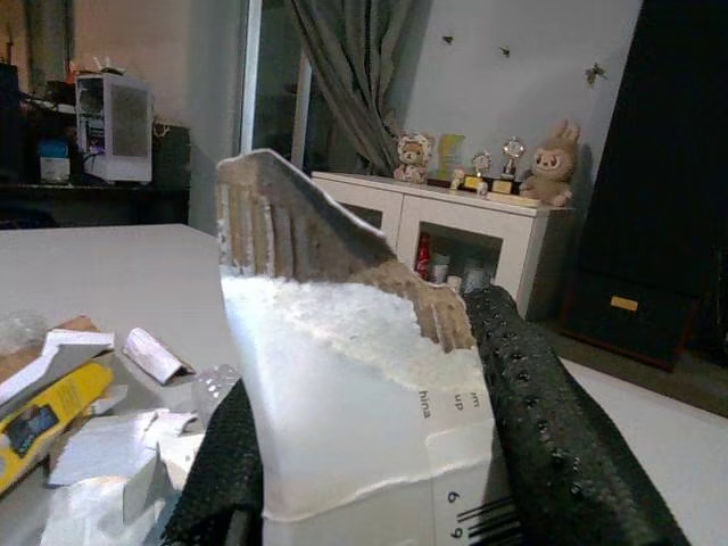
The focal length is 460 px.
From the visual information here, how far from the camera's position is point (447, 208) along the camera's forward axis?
1.152 m

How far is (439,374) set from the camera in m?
0.064

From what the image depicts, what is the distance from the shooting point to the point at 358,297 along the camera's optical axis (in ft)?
0.214

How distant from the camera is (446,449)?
61 mm

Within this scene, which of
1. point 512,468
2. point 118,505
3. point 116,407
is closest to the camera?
point 512,468

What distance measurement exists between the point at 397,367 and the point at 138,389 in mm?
466

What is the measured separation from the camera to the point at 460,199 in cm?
113.3

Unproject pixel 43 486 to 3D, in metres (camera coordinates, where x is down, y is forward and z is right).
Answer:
(0.155, 0.325, -0.224)

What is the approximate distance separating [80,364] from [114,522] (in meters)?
0.132

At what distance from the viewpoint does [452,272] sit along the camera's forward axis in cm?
126.3

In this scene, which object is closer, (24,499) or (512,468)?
(512,468)

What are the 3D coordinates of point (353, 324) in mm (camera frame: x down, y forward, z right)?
(8, 63, -1)

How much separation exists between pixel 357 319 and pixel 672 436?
58.1cm

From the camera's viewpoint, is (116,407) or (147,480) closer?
(147,480)

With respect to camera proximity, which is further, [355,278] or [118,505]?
[118,505]

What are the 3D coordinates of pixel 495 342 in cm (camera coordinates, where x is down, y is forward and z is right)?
(1.2, 7.0, 2.0)

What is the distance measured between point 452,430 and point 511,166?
139.1 cm

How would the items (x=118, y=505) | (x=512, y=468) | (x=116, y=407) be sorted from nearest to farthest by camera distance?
(x=512, y=468)
(x=118, y=505)
(x=116, y=407)

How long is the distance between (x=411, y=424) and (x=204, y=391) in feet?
1.225

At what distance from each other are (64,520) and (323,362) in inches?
12.24

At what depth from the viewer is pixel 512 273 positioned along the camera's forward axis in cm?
106.0

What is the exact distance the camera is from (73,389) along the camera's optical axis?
0.360m

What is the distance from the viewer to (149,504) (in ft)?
0.957
